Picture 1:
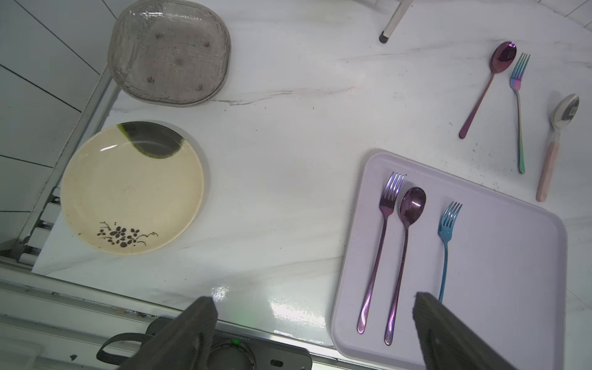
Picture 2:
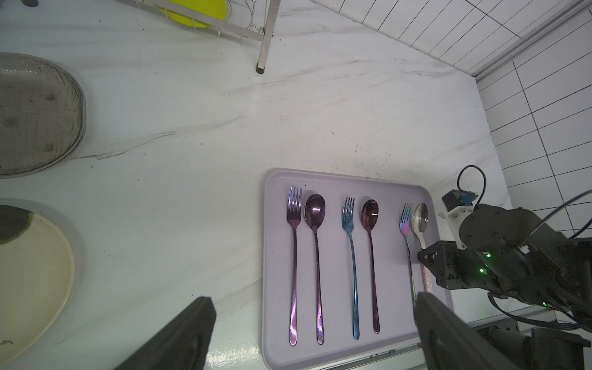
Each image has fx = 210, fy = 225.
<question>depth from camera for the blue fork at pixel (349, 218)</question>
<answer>It's roughly 15.0 inches from the lens.</answer>
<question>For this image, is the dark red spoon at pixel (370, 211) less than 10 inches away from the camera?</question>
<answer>No.</answer>
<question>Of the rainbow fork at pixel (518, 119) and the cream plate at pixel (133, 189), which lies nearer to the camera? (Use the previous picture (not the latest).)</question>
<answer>That's the cream plate.</answer>
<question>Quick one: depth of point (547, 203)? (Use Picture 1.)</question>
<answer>Somewhere near 14.5 inches.</answer>
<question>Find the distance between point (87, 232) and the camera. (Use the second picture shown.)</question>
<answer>Point (87, 232) sits about 9.5 inches away.</answer>
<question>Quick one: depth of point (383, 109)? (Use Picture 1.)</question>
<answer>Looks like 13.2 inches.</answer>
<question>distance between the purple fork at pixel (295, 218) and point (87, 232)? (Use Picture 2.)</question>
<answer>Around 10.2 inches, point to point.</answer>
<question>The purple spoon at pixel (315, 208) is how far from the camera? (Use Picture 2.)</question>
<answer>Roughly 13.4 inches.</answer>
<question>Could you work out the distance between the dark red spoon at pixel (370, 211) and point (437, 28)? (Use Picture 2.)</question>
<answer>approx 22.4 inches</answer>
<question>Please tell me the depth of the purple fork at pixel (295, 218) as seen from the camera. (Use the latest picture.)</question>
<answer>Depth: 13.3 inches.</answer>
